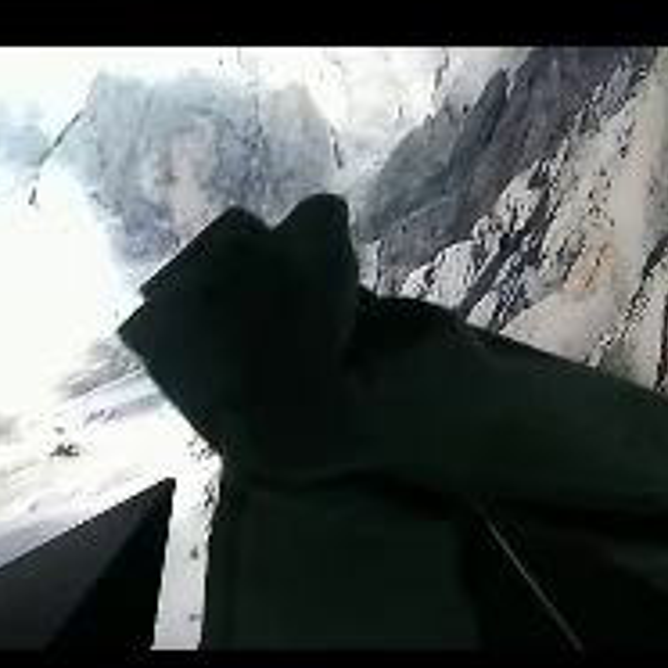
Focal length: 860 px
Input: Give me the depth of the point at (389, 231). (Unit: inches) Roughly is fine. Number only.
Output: 16
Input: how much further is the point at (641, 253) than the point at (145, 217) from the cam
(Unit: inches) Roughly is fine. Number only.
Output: 4
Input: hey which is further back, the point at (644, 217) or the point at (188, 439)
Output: point at (644, 217)
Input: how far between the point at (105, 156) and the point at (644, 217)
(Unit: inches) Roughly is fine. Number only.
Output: 11
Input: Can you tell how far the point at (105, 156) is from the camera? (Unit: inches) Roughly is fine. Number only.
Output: 14
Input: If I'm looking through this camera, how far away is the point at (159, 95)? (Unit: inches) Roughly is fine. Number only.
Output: 14
